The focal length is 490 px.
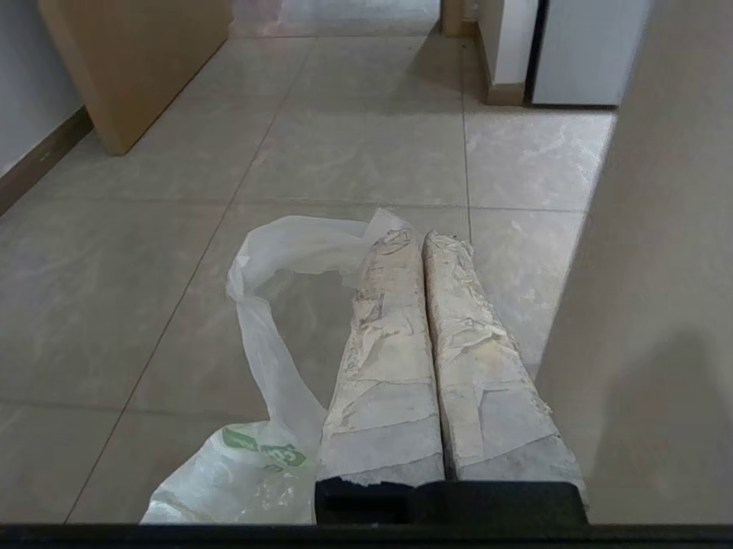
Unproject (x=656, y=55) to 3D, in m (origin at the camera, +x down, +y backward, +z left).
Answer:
(-0.153, -0.339, -0.201)

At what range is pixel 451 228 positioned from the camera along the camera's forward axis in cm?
116.5

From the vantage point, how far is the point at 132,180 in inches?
54.75

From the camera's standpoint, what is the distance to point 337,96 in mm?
1719

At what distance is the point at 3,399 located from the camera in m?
0.88

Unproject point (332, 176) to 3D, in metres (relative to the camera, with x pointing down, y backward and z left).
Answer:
(-0.266, -1.354, 0.096)

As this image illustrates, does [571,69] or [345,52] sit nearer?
[571,69]

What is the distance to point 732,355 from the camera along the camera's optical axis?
0.24 metres

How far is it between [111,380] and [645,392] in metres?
0.87

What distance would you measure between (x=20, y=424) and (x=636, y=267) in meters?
0.96

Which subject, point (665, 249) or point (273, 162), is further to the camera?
point (273, 162)

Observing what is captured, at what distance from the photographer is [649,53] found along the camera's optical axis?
0.35 m

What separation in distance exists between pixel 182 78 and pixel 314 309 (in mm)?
1256

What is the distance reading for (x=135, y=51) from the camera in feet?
4.96

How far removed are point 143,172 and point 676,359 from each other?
143.2cm

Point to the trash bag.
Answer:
(267, 357)

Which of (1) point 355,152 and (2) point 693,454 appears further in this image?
(1) point 355,152

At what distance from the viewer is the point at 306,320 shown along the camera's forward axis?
0.98 m
